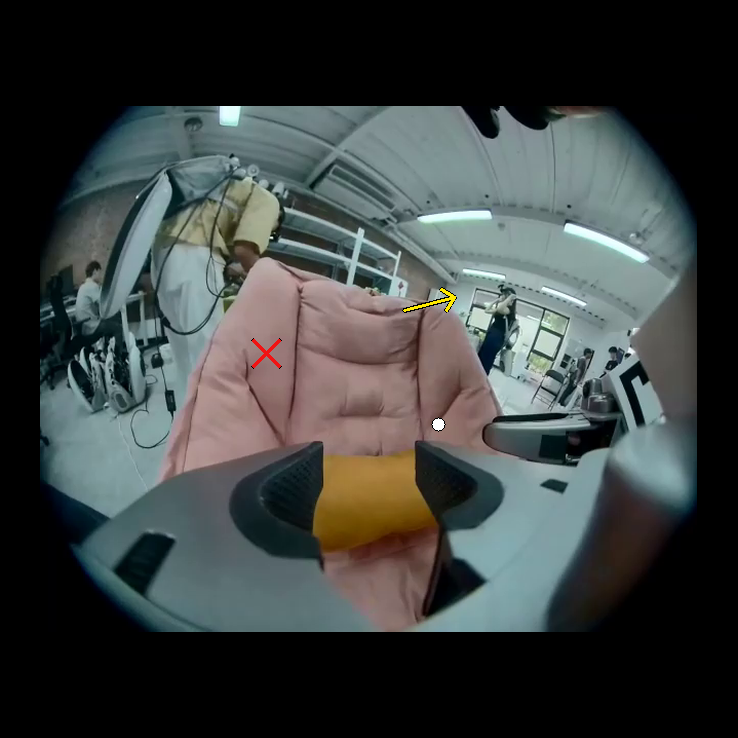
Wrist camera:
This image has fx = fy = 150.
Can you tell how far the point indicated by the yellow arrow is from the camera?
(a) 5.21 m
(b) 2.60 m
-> (a)
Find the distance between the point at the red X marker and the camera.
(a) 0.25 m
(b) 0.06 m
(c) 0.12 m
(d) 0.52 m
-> (a)
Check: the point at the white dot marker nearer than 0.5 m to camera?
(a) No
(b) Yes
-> (b)
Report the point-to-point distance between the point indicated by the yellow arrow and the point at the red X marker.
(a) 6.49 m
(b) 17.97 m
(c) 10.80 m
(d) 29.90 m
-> (a)
